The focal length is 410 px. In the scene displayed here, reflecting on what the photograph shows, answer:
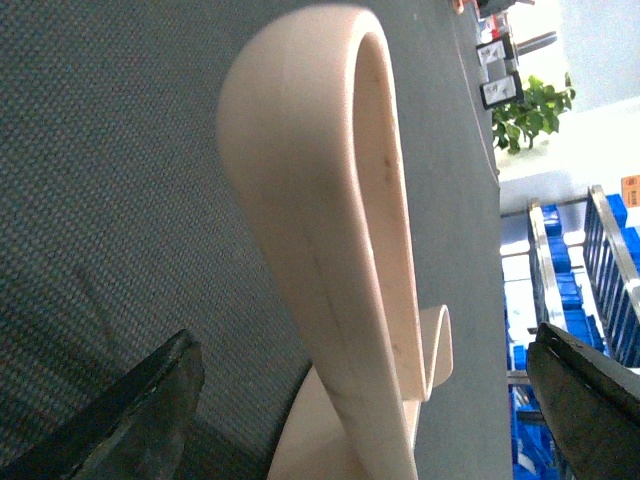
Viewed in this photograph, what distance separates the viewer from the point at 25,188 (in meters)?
0.10

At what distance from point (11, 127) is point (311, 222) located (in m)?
0.09

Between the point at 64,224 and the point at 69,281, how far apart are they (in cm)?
1.5

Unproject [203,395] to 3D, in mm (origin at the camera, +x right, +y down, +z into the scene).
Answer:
(-41, 48, 132)

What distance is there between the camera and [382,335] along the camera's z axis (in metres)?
0.07

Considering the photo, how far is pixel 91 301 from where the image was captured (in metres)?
0.11

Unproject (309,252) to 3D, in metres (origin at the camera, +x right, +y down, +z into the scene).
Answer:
(-0.003, 0.000, 0.065)

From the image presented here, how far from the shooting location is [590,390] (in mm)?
79

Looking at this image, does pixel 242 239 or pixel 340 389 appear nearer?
pixel 340 389

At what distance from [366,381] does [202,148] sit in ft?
0.37

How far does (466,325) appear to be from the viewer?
1.761 feet

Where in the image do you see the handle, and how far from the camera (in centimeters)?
(340, 250), 6.3 centimeters

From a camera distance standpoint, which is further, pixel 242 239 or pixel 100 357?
pixel 242 239

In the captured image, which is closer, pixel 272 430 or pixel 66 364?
pixel 66 364

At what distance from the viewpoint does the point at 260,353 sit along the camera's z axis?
165 mm

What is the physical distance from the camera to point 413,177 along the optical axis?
16.68 inches

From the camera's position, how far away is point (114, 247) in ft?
0.38

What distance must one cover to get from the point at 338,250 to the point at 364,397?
0.04 m
